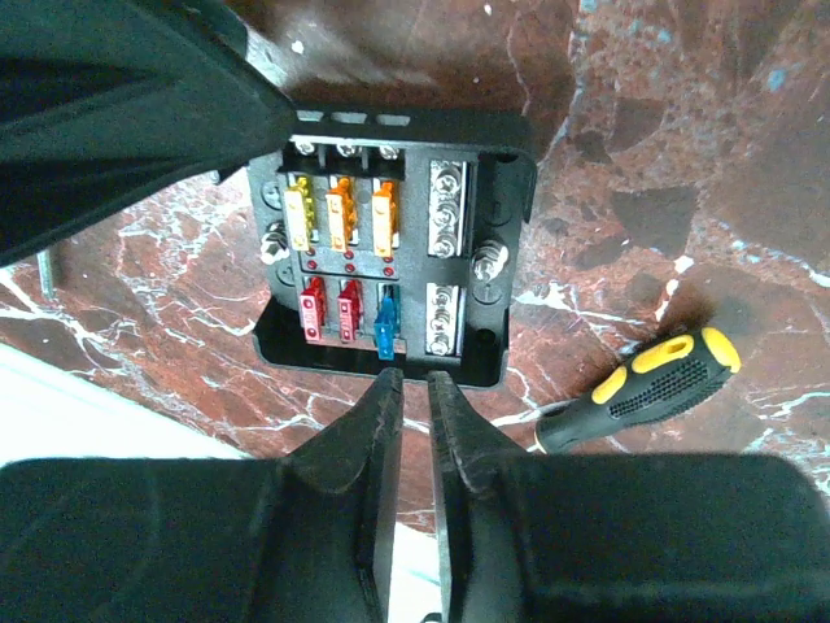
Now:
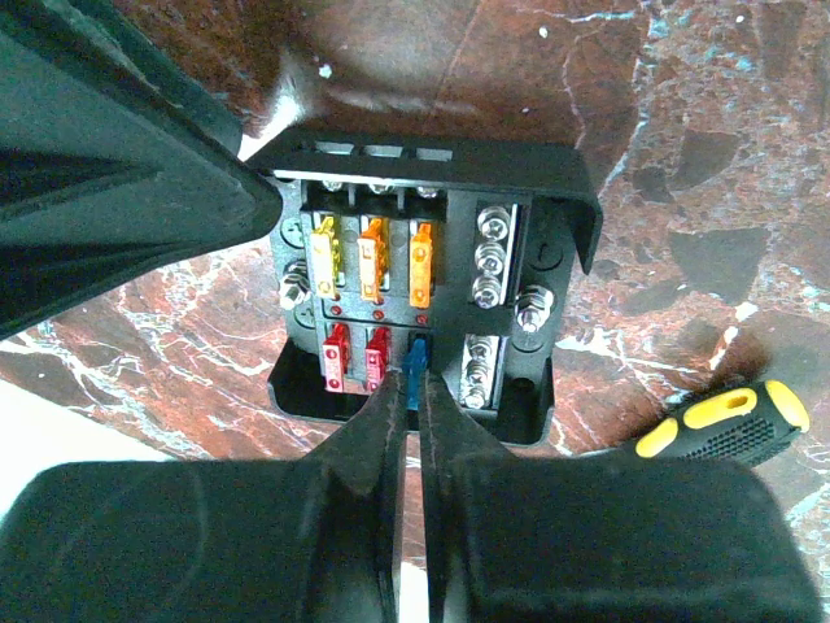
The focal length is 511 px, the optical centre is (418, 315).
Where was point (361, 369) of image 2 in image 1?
[336, 319]
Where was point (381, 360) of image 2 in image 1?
[353, 309]
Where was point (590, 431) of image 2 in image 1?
[552, 383]
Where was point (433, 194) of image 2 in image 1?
[394, 155]
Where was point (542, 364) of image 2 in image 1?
[502, 315]
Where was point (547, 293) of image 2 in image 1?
[502, 248]
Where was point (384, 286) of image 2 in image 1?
[353, 240]
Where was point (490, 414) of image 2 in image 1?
[454, 361]
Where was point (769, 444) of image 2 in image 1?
[704, 383]
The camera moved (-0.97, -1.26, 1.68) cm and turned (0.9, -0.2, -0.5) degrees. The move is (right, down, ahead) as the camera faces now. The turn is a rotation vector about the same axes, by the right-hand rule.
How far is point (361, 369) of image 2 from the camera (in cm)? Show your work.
In image 1: (336, 319)
Lens distortion: small
With the camera's turn undone = (336, 319) rotated by (-0.9, 0.2, 0.5) degrees = (338, 326)
Disparity in y = 326 − 369 = -43 px
Pixels from centre = 326 − 315 = 11 px
Depth = (focal length × move down − pixels from centre × move ahead) / disparity = (511 × (-1.26) − 11 × 1.68) / (-43) = (-643.86 − 18.48) / (-43) = -662.34 / (-43) = 15.4 cm
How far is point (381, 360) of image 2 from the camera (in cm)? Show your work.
In image 1: (353, 309)
Lens distortion: small
With the camera's turn undone = (353, 309) rotated by (-0.9, 0.2, 0.5) degrees = (355, 316)
Disparity in y = 316 − 360 = -44 px
Pixels from centre = 316 − 315 = 1 px
Depth = (focal length × move down − pixels from centre × move ahead) / disparity = (511 × (-1.26) − 1 × 1.68) / (-44) = (-643.86 − 1.68) / (-44) = -645.54 / (-44) = 14.7 cm
